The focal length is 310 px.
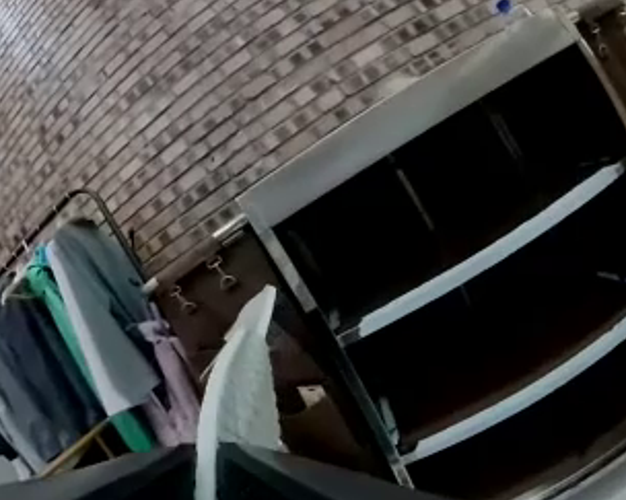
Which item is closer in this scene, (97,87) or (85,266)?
(85,266)

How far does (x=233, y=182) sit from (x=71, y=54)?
38.62 inches

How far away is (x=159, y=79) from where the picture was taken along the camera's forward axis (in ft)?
3.31

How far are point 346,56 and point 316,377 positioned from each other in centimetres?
97.4

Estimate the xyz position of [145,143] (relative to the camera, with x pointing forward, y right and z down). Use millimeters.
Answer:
(1029, -595, -420)

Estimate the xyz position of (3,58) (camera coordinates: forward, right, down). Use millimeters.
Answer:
(997, -1478, -1103)

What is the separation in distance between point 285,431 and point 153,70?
4.121 ft

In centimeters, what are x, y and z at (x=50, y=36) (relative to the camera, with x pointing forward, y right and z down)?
(98.9, -110.5, -107.2)

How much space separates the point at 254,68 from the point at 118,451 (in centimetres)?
134.2

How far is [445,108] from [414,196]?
1.425ft

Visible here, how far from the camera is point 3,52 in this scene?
99.3 centimetres

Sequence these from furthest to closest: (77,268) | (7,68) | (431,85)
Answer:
(7,68) → (77,268) → (431,85)

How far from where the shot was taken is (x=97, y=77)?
1008mm

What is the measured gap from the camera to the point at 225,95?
101.2cm

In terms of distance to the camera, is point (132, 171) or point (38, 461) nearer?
point (38, 461)

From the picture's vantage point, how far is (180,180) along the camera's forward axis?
1038 mm

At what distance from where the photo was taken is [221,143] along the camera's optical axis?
1.02m

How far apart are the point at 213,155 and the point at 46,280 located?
0.68 meters

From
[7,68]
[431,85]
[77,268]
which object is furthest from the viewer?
[7,68]

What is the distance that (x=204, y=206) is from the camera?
3.424ft

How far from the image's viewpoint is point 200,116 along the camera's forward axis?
1.02 m

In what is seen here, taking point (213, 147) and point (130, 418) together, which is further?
point (213, 147)

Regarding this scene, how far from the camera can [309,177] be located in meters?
0.54
